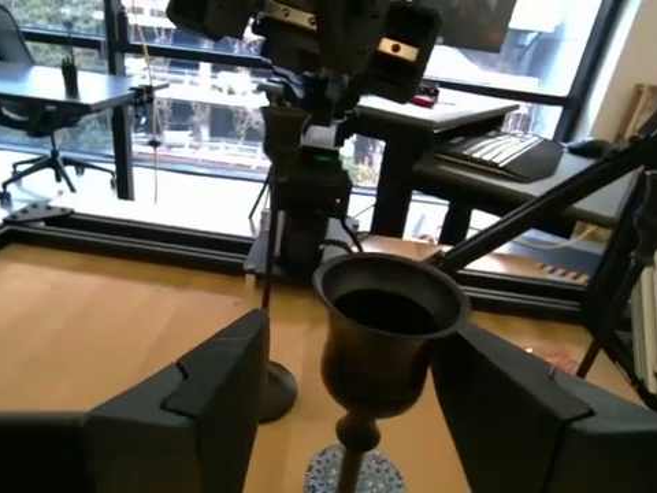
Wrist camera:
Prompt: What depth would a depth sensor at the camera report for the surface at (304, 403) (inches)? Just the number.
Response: 14.9

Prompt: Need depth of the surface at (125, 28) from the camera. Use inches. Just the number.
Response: 121.7

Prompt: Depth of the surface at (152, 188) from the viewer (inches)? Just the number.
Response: 106.2

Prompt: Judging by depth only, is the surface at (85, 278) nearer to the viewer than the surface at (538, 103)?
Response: Yes

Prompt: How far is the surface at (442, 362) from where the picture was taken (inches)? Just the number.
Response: 3.8

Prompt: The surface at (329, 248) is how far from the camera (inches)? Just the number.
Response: 21.4

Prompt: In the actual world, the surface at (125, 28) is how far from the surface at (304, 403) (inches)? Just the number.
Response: 138.1

